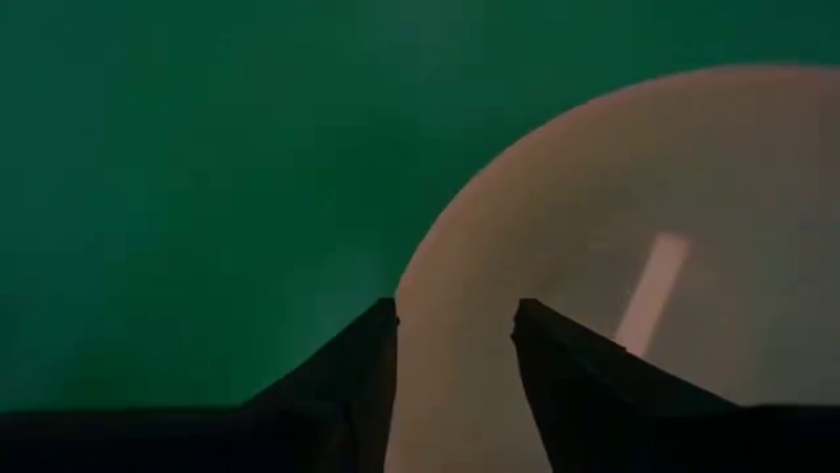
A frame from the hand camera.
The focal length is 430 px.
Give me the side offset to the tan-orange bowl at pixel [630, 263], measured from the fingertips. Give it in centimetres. right: 6.4
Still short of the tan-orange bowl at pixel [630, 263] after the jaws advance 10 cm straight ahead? No
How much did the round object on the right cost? The photo can't tell me what it cost.
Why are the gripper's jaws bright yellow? They're black, not yellow.
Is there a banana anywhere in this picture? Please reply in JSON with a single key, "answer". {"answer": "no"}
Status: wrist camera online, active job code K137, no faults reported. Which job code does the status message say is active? The active job code is K137.
